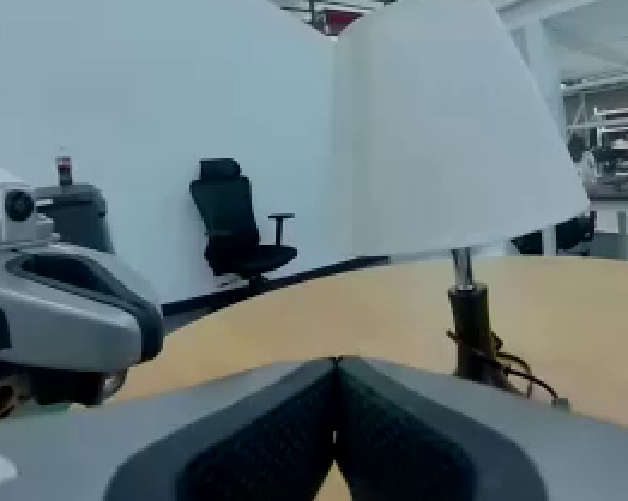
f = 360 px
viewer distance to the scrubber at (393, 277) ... Not visible
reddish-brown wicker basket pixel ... Reddish-brown wicker basket not visible
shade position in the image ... (451, 133)
